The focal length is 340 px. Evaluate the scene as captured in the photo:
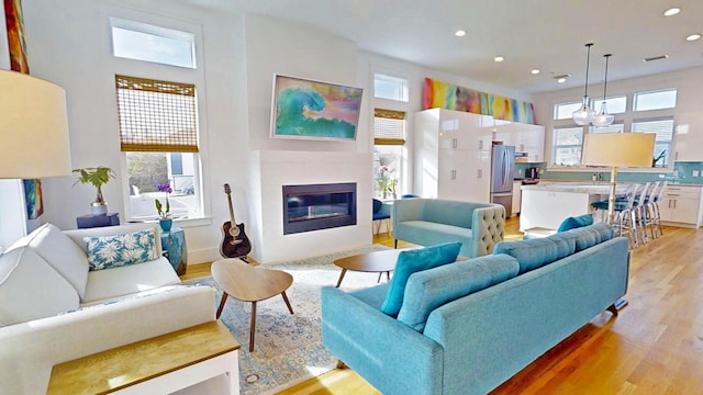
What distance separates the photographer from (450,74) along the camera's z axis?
677cm

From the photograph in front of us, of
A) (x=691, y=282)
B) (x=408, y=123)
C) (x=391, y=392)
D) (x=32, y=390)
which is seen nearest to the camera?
(x=32, y=390)

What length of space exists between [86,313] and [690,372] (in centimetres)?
335

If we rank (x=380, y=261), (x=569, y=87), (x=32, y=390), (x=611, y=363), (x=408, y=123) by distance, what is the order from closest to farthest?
(x=32, y=390) < (x=611, y=363) < (x=380, y=261) < (x=408, y=123) < (x=569, y=87)

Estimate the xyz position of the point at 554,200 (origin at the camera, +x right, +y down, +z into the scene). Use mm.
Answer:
(3348, 45, 5555)

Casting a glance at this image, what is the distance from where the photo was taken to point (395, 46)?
5188 millimetres

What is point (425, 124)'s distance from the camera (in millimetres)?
6188

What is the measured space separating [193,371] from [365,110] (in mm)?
4784

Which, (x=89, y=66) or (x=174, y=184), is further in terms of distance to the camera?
(x=174, y=184)

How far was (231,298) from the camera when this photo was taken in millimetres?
3133

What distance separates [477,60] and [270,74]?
368cm

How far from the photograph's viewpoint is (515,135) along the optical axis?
768cm

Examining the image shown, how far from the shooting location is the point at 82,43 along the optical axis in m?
3.42

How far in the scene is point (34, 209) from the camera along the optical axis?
2912 millimetres

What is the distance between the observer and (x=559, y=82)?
294 inches

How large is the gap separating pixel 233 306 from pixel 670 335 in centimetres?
351

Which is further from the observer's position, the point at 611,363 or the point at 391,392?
the point at 611,363

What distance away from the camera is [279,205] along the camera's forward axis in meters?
4.33

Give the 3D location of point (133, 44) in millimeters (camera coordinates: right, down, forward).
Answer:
(-2427, -1705, 3742)

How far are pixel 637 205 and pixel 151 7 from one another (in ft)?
23.9

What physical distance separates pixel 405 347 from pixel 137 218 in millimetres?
3726

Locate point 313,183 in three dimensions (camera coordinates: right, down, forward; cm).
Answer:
(-52, -19, 457)

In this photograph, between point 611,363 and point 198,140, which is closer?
point 611,363
